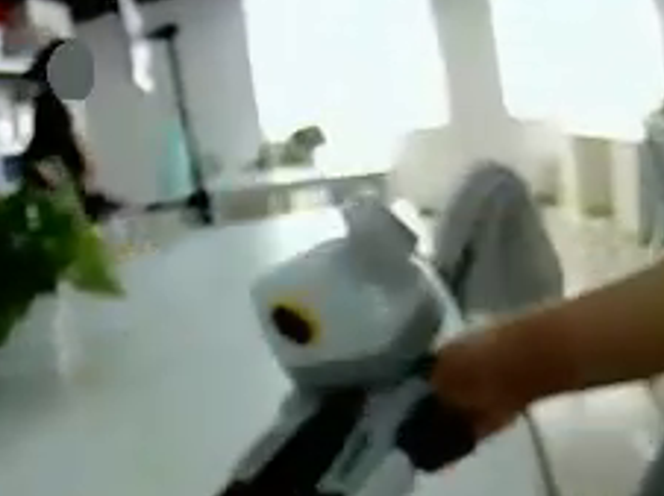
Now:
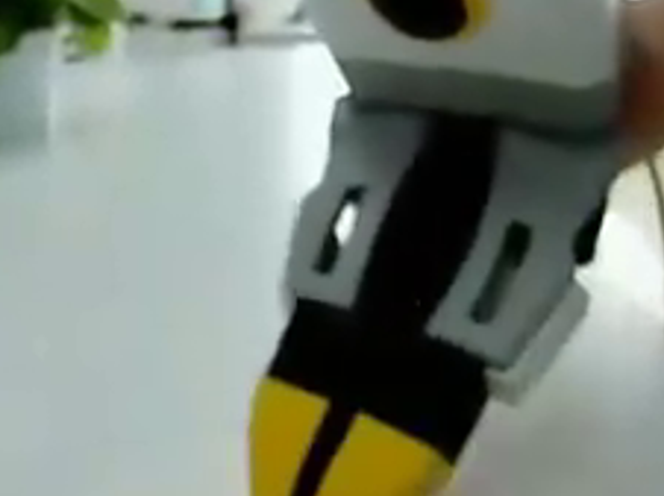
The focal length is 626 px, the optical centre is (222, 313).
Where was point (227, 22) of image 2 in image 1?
[197, 200]
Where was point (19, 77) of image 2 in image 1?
[31, 337]
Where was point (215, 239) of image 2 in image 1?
out of view
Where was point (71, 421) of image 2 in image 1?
out of view
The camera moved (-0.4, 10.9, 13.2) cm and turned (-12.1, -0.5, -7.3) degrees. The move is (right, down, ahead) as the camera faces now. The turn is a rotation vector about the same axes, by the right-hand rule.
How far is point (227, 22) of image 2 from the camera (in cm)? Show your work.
Same point in image 1: (197, 200)
Lens distortion: too large to triangulate
Estimated depth ≈ 190.9 cm
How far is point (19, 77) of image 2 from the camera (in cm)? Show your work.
Same point in image 1: (31, 337)
Lens distortion: too large to triangulate
Estimated depth ≈ 68.0 cm
